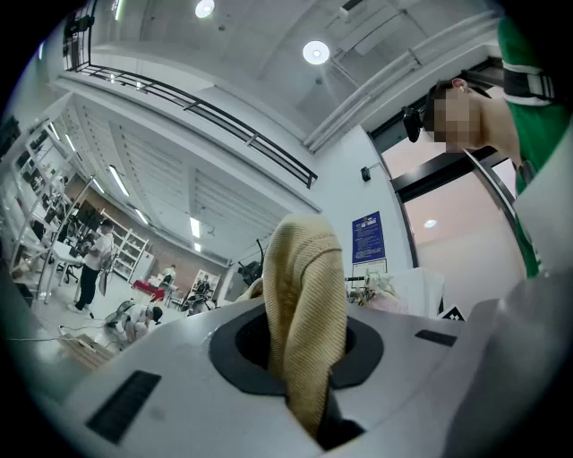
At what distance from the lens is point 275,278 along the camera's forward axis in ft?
0.275

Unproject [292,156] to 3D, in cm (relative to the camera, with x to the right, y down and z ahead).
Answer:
(7.0, -138.7, 241.1)

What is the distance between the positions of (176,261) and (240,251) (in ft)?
8.750

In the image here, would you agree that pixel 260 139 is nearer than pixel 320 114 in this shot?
Yes

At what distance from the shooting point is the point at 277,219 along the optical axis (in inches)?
94.96

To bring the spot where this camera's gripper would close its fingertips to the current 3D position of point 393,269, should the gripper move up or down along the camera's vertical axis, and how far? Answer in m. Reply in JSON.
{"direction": "down", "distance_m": 0.225}

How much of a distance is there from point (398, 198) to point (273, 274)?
1.633 metres

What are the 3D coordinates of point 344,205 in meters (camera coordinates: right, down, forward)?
(0.678, -0.291, 1.566)

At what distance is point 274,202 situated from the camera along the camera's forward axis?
1.648m

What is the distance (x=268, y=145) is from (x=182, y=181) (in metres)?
1.737

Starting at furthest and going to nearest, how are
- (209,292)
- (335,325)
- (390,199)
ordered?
1. (209,292)
2. (390,199)
3. (335,325)

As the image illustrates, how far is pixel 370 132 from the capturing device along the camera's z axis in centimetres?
219.4

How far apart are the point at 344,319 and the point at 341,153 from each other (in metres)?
2.822

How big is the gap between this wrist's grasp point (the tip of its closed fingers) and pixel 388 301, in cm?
71.0

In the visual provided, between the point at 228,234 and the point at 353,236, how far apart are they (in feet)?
10.578

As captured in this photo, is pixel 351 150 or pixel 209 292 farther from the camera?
pixel 209 292

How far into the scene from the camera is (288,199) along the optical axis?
69.73 inches

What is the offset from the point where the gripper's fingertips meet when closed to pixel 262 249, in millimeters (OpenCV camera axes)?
(-627, 430, 3068)

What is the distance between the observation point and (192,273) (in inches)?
176.16

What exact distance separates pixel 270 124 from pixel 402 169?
290.2 cm

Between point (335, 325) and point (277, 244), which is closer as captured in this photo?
point (335, 325)

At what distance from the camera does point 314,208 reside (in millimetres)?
1993

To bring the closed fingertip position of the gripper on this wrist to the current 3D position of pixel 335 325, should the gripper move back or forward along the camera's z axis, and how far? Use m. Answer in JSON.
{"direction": "back", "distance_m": 0.050}

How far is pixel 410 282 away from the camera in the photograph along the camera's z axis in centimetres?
52.3

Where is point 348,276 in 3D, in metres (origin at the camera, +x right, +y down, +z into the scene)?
(0.510, 0.408, 1.058)

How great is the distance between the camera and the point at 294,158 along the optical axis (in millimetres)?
2432

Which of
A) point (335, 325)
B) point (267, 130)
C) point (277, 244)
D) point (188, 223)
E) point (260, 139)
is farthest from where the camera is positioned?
point (188, 223)
